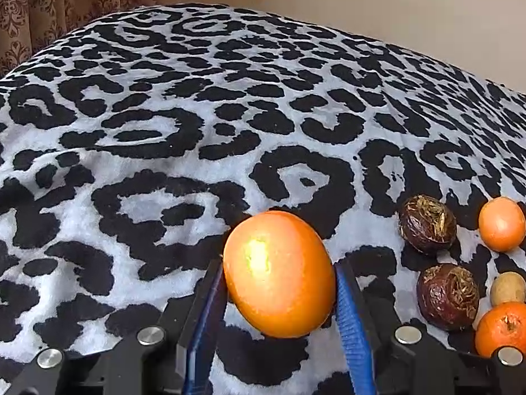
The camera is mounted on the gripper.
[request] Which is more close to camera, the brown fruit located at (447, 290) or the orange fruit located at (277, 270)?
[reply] the orange fruit
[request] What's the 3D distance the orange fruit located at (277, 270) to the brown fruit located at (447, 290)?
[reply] 11.5 cm
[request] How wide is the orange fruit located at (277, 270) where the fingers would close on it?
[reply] 3.3 cm
